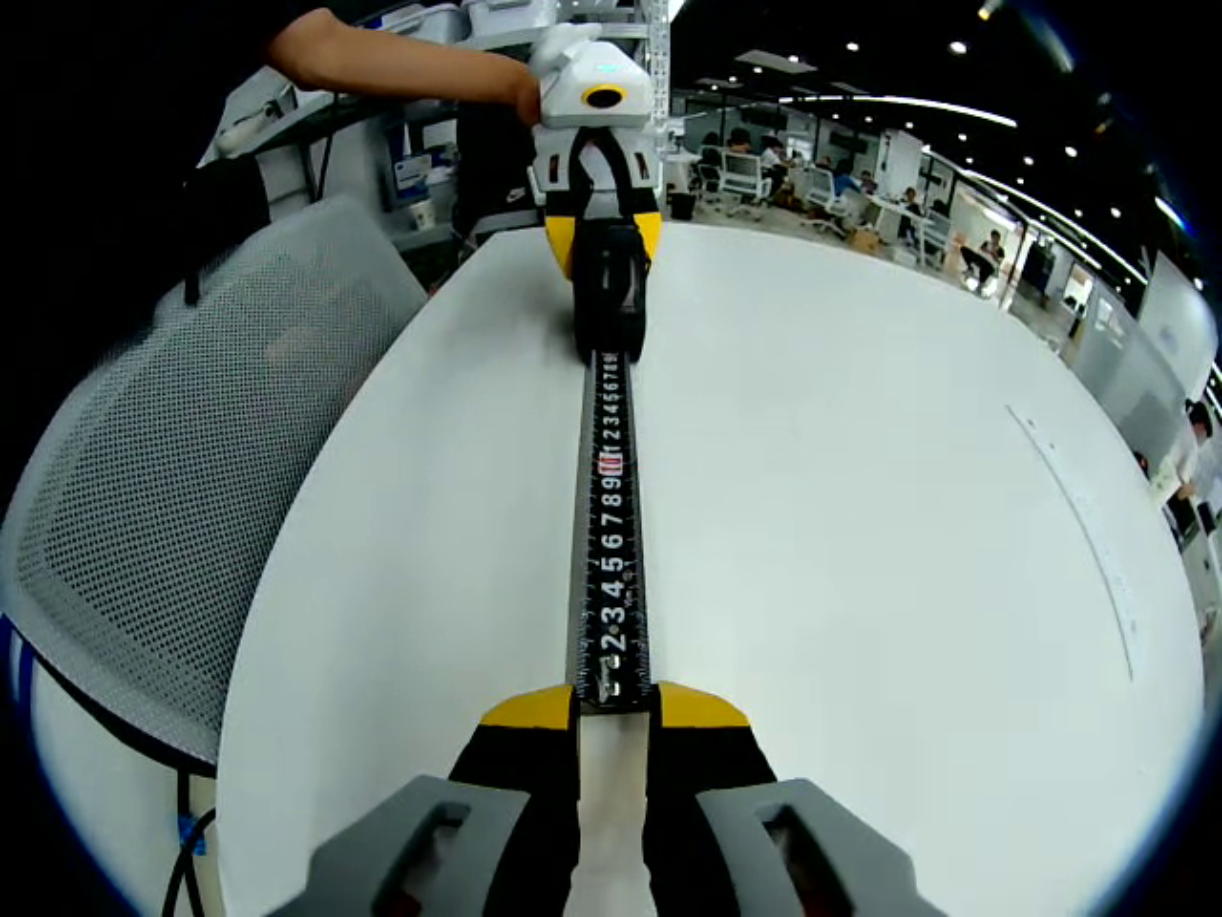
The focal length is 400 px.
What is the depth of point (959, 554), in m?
0.159
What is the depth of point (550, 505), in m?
0.180
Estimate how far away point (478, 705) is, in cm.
12.3
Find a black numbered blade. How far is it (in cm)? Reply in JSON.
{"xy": [613, 682], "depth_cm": 11.7}
